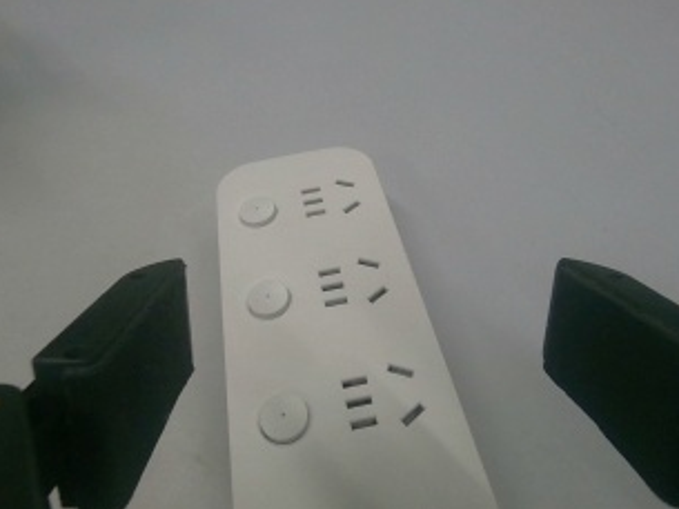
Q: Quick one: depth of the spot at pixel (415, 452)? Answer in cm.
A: Estimated at 13.2 centimetres.
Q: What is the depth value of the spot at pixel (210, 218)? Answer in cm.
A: Around 23.5 centimetres.
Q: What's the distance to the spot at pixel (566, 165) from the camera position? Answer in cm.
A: 24.5 centimetres from the camera.
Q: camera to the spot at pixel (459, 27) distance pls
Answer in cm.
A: Depth: 33.5 centimetres.
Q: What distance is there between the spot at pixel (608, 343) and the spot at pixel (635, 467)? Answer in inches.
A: The distance is about 0.8 inches.
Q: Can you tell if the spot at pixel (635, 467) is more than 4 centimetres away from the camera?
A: yep
